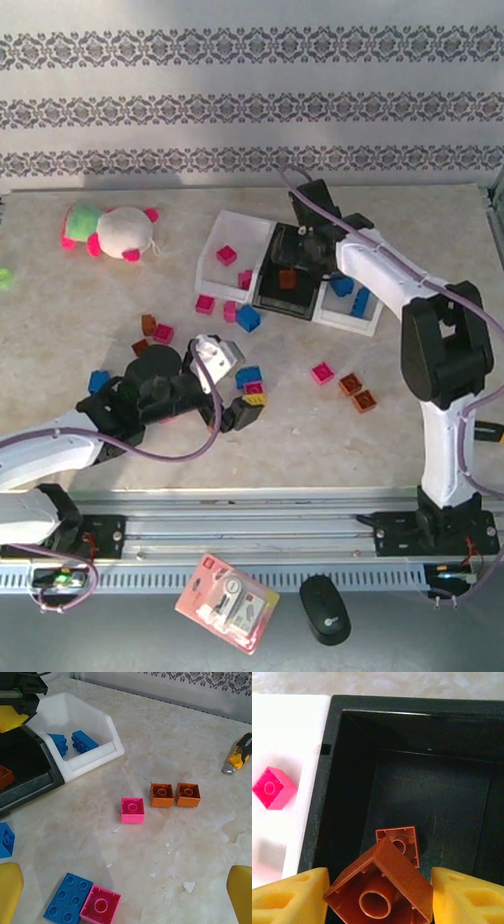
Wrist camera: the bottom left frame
[request] Homework: given the wrist camera view, must the robot's hand move up or down to point directly at the adjoining pink brick near (100,905)?
[reply] down
[request] Left or right of the gripper: the lone pink brick near (132,810)?
[reply] right
[request] Exercise: find the lateral displacement from the fingertips to the flat blue brick near (67,898). In centimeters, please.
[reply] 5.7 left
[request] Estimate the distance from the fingertips to the yellow-and-black utility knife near (241,752). In centimeters, please. Digits only.
[reply] 39.3
